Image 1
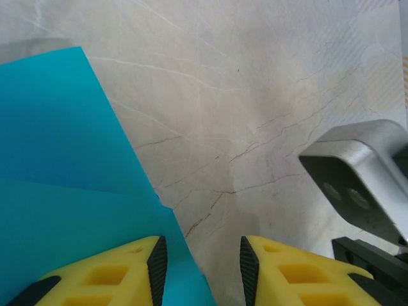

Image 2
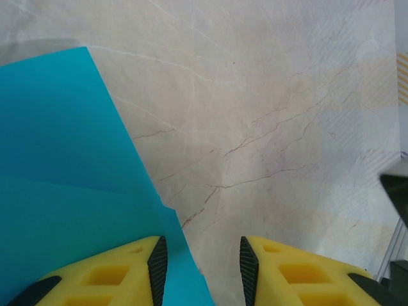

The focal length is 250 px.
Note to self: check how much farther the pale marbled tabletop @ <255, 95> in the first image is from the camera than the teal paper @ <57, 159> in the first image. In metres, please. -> 0.066 m
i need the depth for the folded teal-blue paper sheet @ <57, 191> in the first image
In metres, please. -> 0.071 m
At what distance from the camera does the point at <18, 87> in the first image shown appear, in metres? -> 0.065 m
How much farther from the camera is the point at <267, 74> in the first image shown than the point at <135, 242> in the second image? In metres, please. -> 0.063 m
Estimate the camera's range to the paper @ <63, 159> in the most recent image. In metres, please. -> 0.072 m
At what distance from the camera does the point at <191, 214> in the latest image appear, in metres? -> 0.109 m
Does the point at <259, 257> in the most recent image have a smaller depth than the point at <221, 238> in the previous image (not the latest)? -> Yep
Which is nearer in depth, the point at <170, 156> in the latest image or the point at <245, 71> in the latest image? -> The point at <170, 156> in the latest image
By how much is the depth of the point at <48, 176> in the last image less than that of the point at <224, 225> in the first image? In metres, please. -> 0.053 m
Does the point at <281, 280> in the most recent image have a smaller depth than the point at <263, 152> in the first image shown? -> Yep
